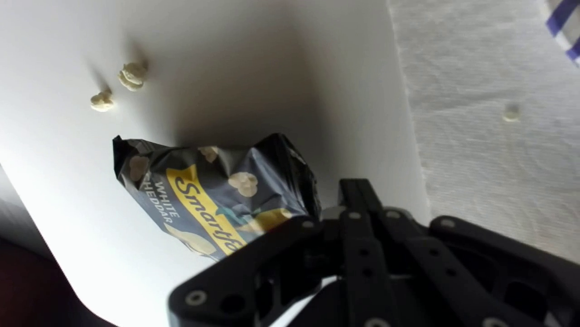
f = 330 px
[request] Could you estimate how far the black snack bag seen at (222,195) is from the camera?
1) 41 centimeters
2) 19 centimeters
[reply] 2
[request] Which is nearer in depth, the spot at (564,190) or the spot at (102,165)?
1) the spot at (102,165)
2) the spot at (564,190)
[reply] 2
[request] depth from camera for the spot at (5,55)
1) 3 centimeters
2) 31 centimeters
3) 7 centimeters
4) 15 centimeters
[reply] 2
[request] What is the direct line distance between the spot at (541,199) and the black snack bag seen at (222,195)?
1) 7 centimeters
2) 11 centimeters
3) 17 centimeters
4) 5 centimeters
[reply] 3
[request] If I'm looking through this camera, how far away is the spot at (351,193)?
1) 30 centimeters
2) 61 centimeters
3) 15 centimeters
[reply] 3
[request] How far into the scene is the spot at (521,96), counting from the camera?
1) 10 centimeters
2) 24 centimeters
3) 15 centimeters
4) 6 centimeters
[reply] 3
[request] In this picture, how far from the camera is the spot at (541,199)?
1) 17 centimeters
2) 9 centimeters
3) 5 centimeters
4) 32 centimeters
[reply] 1
